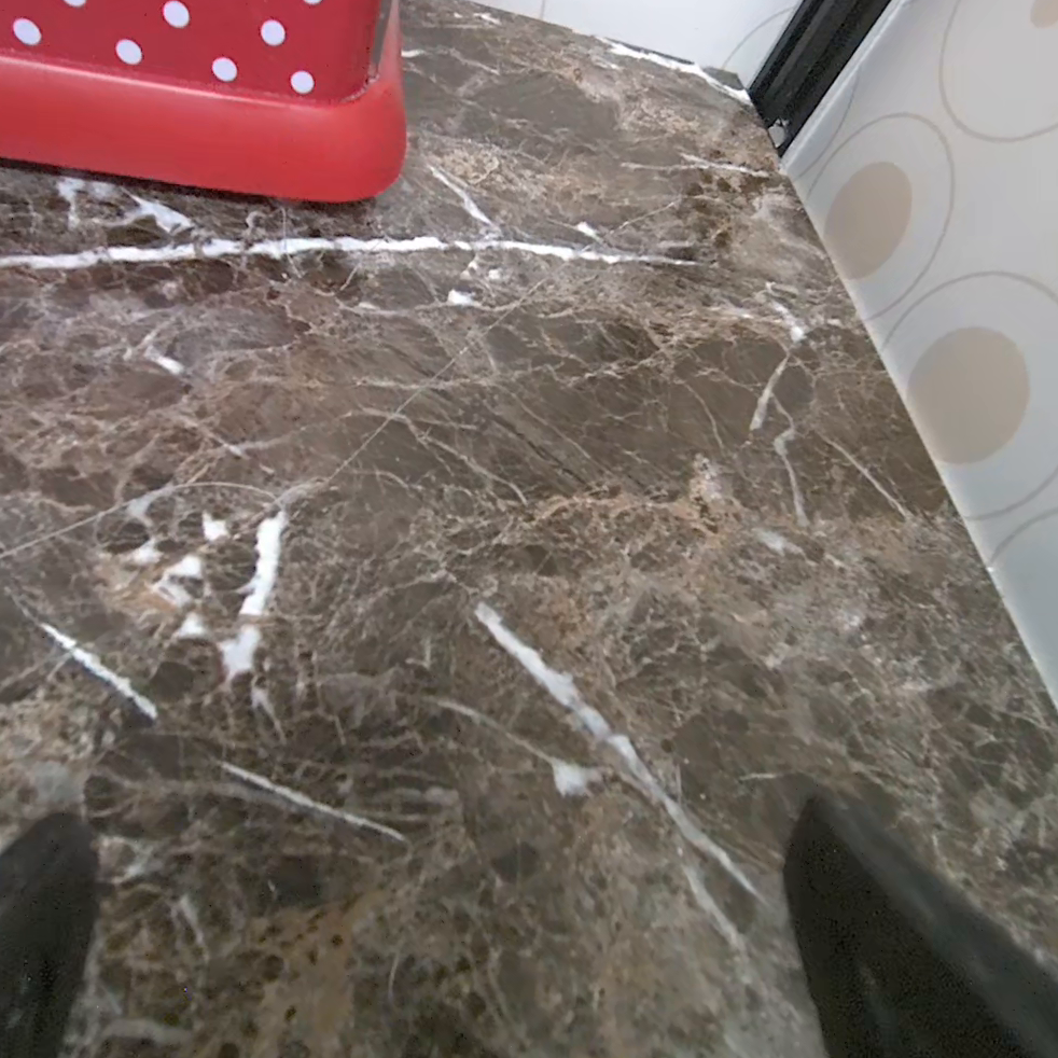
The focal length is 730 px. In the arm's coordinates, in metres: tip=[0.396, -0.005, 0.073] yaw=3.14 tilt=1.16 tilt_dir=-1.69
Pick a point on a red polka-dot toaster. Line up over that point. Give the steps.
Red polka-dot toaster: at (87, 69)
Spot straight below the gripper: (368, 910)
Error right in the picture ≈ -0.098 m
Error up in the picture ≈ 0.169 m
Picture right, in the arm's axes = (cos(yaw), sin(yaw)) = (cos(3.14), sin(3.14)) = (-1.000, 0.002)
Picture up, in the arm's axes = (-sin(yaw), cos(yaw)) = (-0.002, -1.000)
Move = error right × picture right + error up × picture up = -0.098 × (-1.000, 0.002) + 0.169 × (-0.002, -1.000) = (0.098, -0.169) m
Goal = tip + move = (0.396, -0.005) + (0.098, -0.169) = (0.494, -0.174) m
Length of the move = √(0.098² + (-0.169)²) = 0.195 m
Lined up before the move (within 0.02 m)? 0.195 ≥ 0.02, so no
